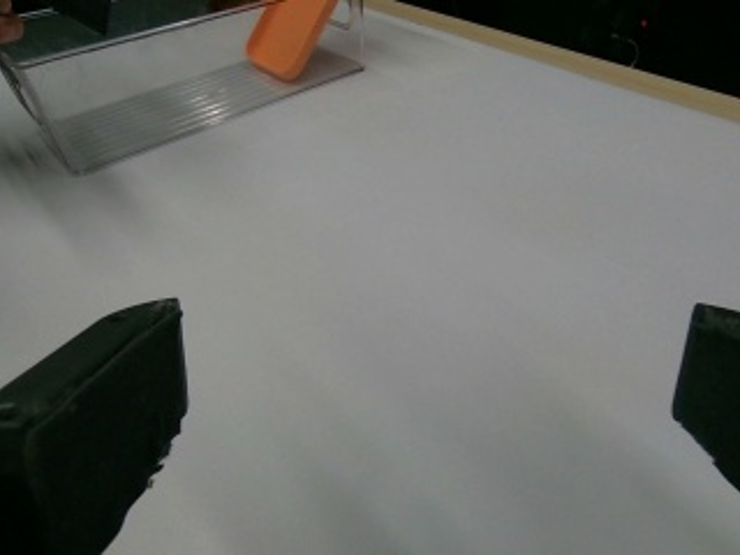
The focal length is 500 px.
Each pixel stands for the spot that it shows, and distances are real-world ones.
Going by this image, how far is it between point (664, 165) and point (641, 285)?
11.9cm

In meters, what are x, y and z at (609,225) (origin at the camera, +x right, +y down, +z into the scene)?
(0.130, -0.028, 0.271)

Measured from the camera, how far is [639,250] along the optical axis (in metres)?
0.255

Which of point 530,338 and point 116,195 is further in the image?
point 116,195

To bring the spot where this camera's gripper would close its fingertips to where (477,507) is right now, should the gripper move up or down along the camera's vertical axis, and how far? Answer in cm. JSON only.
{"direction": "down", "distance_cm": 7.1}

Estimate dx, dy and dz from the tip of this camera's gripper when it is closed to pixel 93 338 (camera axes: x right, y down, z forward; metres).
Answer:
(-0.051, 0.002, -0.038)

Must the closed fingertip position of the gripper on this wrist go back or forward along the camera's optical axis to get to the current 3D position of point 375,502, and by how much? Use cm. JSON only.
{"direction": "forward", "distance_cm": 5.9}

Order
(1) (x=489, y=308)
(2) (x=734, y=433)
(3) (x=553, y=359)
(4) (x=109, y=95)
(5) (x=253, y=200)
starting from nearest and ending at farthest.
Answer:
(2) (x=734, y=433), (3) (x=553, y=359), (1) (x=489, y=308), (5) (x=253, y=200), (4) (x=109, y=95)

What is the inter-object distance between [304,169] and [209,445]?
19.3 cm

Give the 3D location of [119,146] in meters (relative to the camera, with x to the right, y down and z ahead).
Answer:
(-0.179, -0.093, 0.360)

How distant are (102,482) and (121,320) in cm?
2.5

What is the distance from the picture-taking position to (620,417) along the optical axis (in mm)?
188

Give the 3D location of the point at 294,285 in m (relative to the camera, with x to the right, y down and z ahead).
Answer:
(-0.037, 0.004, 0.252)

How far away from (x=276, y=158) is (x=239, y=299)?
0.132m

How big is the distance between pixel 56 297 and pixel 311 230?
13.3 cm

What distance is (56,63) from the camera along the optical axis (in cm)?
30.5

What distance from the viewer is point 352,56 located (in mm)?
454

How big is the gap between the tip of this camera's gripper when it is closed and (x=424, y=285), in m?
0.135

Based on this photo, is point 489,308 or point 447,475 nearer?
point 447,475

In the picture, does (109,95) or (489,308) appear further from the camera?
(109,95)

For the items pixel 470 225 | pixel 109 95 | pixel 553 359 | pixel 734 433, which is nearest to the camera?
pixel 734 433

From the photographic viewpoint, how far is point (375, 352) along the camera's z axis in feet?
0.717

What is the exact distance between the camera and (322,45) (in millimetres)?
460

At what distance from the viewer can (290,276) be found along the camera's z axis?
256 mm

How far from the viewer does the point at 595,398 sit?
0.638ft

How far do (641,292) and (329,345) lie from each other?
0.148 meters

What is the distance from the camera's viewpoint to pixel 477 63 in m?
0.442
